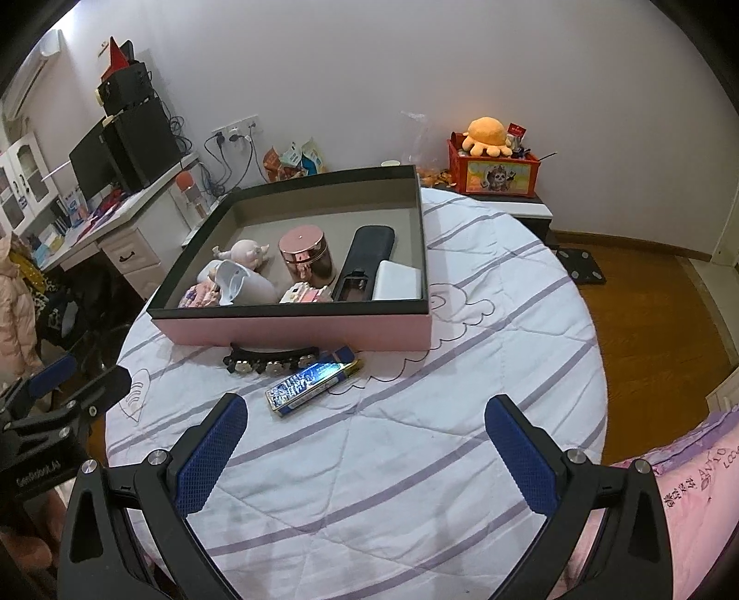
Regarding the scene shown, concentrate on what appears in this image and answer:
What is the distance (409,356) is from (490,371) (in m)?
0.063

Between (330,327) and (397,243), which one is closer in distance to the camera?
(330,327)

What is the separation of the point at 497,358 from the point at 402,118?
38.01 inches

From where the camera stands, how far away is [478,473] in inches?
5.88

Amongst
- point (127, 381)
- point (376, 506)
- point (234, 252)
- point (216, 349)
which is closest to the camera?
point (127, 381)

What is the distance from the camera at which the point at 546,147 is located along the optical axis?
33.29 inches

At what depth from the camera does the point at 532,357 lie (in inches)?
7.51

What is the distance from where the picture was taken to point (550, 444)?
0.222 ft

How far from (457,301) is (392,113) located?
0.967 meters

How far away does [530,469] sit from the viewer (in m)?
0.068

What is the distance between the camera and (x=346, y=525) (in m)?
0.142

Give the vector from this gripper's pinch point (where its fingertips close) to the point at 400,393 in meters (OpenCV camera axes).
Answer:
(0.025, 0.018, 0.067)

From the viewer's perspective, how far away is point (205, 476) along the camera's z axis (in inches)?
2.69

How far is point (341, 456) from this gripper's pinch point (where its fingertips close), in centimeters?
7.3

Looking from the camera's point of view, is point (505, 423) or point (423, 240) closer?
point (505, 423)

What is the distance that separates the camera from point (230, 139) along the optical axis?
93.1cm

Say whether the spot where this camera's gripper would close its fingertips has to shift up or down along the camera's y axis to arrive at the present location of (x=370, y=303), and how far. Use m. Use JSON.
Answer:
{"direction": "up", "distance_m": 0.045}

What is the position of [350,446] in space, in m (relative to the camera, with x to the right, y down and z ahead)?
(-0.009, 0.087, 0.177)

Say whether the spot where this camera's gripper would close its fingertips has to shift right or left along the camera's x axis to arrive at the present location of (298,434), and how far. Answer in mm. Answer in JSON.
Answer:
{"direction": "left", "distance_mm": 48}

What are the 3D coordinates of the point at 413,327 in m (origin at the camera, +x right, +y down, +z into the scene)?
(0.034, 0.007, 0.194)

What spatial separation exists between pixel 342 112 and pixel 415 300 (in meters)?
1.032

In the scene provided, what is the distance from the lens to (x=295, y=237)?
0.801ft

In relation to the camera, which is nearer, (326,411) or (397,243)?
(326,411)

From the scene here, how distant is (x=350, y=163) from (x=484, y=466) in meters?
1.152

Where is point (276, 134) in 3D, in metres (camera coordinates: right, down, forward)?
(-0.354, -0.739, 0.942)

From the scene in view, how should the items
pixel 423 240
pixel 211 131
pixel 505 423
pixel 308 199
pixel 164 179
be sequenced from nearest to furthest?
1. pixel 505 423
2. pixel 423 240
3. pixel 308 199
4. pixel 164 179
5. pixel 211 131

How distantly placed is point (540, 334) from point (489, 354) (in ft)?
0.167
